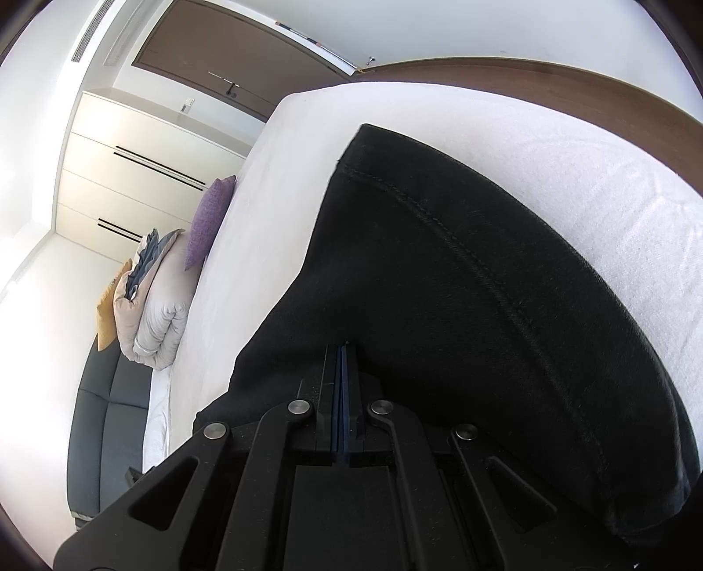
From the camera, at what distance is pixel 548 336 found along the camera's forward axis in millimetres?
74

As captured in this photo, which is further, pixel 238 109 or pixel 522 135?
pixel 238 109

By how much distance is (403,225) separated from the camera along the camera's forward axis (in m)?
0.12

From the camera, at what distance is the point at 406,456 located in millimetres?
65

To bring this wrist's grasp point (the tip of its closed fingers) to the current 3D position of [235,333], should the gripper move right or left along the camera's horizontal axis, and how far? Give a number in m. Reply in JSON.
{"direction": "left", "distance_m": 0.175}

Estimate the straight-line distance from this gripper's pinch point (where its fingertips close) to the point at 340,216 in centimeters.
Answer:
7.5

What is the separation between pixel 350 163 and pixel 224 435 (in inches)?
5.36

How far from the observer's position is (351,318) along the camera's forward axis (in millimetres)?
134

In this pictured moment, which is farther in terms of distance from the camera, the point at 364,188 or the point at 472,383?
the point at 364,188

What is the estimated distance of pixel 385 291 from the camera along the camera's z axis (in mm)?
121

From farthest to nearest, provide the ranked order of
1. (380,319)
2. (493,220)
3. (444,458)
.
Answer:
(380,319)
(493,220)
(444,458)

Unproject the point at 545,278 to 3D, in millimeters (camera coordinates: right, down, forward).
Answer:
(67, -3, 76)

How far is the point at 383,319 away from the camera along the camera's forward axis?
0.399ft

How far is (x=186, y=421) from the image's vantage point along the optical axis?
0.52m

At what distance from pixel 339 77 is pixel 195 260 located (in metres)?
2.54

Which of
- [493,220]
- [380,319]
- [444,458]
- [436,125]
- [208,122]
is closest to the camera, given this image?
[444,458]

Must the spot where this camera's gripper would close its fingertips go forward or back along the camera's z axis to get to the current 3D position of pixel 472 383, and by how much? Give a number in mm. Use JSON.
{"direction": "back", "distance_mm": 36}

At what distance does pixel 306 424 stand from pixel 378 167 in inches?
4.58

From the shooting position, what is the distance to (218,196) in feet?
2.83

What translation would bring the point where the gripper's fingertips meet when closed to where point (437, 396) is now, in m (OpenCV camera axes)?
(0.035, 0.010, -0.026)

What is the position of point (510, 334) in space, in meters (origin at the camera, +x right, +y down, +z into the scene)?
(0.057, 0.017, 0.083)

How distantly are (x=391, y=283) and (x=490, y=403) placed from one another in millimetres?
66

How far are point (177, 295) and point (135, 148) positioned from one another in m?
2.02

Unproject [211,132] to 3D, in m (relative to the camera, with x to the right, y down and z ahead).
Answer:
(-1.337, -1.478, 2.087)

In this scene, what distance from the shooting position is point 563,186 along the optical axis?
3.60 inches

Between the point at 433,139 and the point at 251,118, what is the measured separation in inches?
111.38

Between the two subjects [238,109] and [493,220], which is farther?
[238,109]
